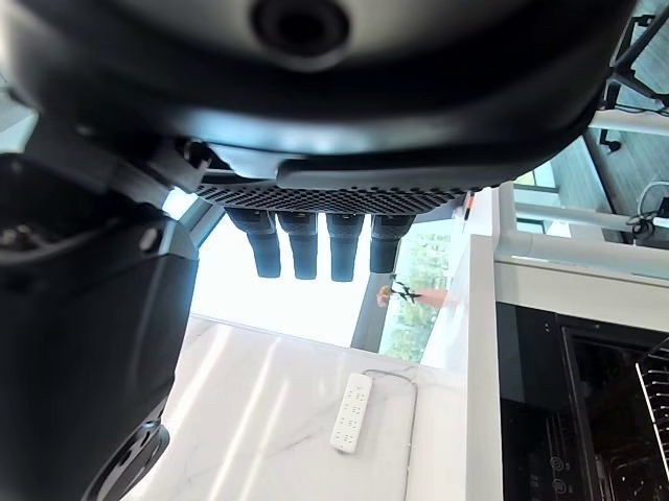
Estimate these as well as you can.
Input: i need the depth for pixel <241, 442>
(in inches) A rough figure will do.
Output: approximately 26 inches
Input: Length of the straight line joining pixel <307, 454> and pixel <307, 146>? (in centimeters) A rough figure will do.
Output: approximately 70 centimeters
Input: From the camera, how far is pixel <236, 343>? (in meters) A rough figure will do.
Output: approximately 0.78 meters
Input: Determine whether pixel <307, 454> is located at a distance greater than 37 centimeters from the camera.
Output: yep
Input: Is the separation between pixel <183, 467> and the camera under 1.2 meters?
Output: yep
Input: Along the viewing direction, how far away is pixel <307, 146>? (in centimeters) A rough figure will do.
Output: approximately 5 centimeters
